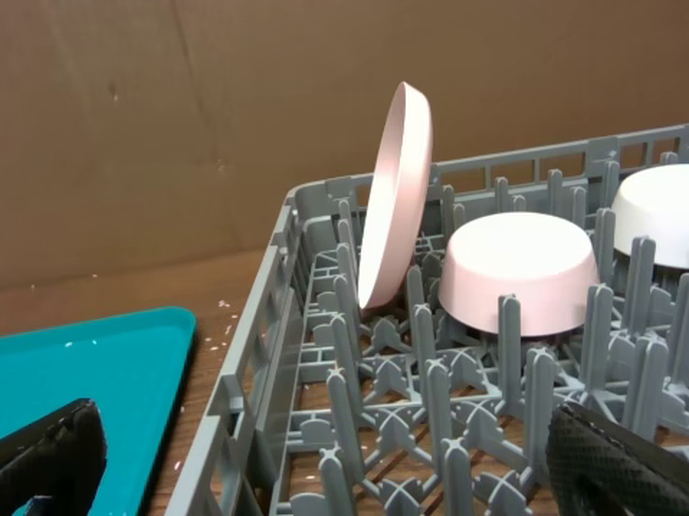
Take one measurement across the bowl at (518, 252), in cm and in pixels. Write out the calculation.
Physical span ≈ 10.4 cm
Edge pixels: (443, 266), (599, 281)
Span in the image = sqrt((599 - 443)^2 + (281 - 266)^2) = 157 px
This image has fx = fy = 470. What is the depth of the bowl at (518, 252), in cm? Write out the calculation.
Depth = focal length * physical span / span in the image = 470 * 10.4 / 157 = 31.1 cm
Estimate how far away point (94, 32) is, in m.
0.528
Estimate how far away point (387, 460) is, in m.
0.296
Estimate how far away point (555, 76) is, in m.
0.545
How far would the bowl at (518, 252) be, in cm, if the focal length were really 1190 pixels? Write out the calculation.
Depth = focal length * physical span / span in the image = 1190 * 10.4 / 157 = 78.8 cm
